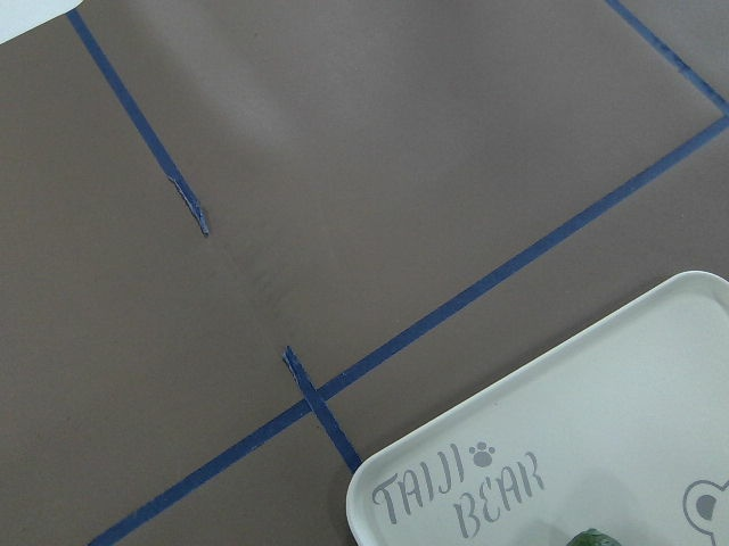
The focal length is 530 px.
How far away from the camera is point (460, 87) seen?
1.429ft

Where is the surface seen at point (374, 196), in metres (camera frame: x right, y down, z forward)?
(0.007, -0.061, 0.406)

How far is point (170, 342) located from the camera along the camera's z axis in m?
0.372

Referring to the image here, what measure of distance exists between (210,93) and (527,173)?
264 mm

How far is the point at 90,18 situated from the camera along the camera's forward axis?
1.503 ft

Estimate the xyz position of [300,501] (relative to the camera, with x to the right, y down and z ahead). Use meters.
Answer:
(-0.042, 0.145, 0.341)

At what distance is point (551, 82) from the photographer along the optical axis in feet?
1.433

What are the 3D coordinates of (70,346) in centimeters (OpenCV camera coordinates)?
(-20.7, 4.9, 37.2)

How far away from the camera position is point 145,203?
40.5 cm

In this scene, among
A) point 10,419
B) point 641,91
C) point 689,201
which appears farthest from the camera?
point 641,91

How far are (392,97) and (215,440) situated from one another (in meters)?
0.295

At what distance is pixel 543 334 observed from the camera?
37.3cm

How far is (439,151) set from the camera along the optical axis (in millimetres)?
418

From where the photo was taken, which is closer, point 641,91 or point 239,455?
point 239,455

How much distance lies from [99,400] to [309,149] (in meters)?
0.238

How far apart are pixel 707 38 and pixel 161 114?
0.464 m

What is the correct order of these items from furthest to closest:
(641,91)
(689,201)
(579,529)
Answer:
(641,91), (689,201), (579,529)

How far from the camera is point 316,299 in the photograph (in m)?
0.382

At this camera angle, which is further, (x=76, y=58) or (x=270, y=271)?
(x=76, y=58)

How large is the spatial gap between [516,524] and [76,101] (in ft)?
1.503

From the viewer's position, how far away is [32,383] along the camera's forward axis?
0.364 meters

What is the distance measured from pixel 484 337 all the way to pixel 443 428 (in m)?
0.070

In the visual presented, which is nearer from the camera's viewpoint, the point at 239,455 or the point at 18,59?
the point at 239,455
